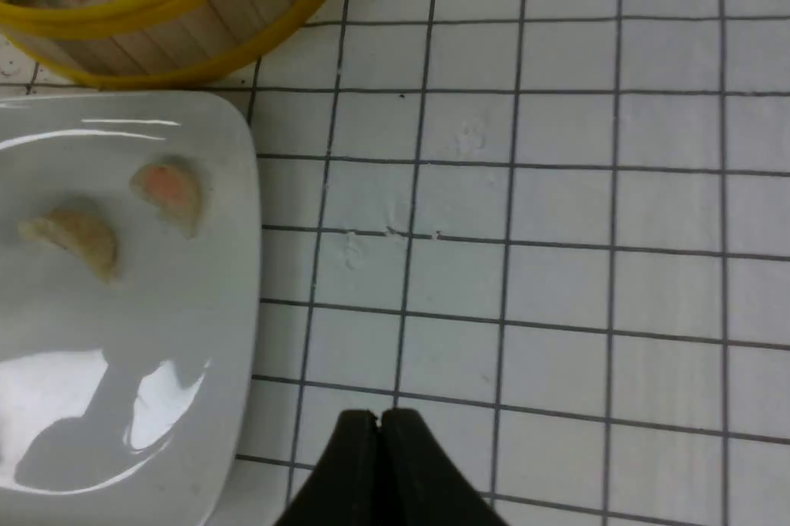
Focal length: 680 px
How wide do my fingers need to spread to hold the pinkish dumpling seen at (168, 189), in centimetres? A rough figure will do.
Close to 4 centimetres.
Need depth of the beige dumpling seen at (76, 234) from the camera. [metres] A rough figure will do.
0.35 metres.
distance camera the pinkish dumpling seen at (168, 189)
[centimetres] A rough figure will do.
About 35 centimetres.
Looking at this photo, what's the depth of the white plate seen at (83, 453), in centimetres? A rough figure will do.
The camera is 34 centimetres from the white plate seen at (83, 453).
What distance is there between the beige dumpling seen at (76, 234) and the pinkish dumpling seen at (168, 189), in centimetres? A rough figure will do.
It's about 5 centimetres.
